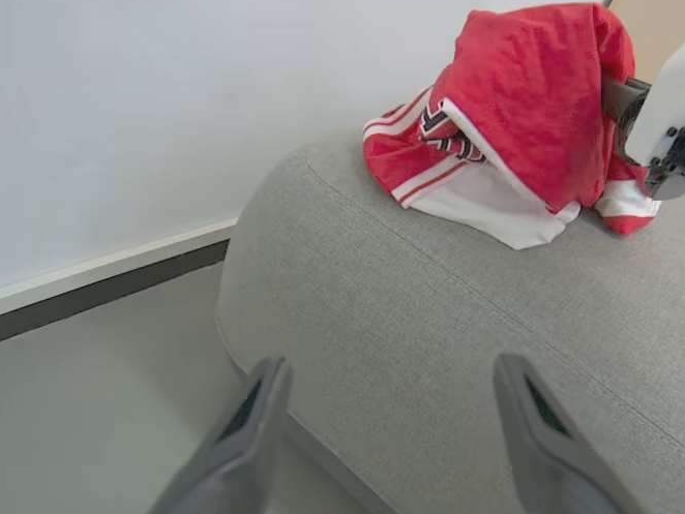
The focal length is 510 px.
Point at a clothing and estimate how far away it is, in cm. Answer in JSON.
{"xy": [535, 92], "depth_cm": 34.3}
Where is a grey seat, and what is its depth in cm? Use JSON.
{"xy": [544, 277], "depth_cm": 38.3}
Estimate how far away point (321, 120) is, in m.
0.79
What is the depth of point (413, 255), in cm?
39.1
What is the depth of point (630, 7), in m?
1.34
